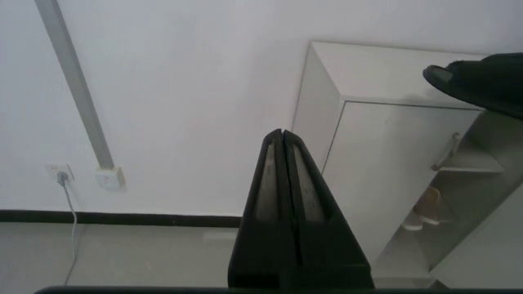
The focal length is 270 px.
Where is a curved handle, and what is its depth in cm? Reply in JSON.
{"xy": [451, 148], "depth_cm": 37.5}
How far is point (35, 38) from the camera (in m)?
0.470
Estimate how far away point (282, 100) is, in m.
0.558
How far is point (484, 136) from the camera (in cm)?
54.4
